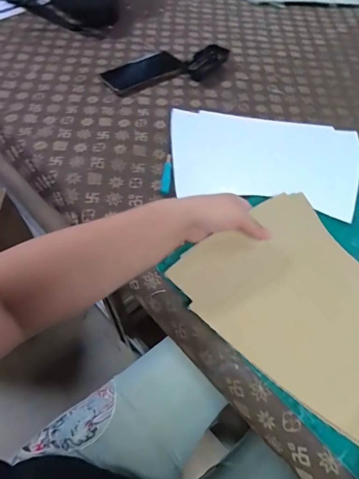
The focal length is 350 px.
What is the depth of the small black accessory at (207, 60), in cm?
71.0
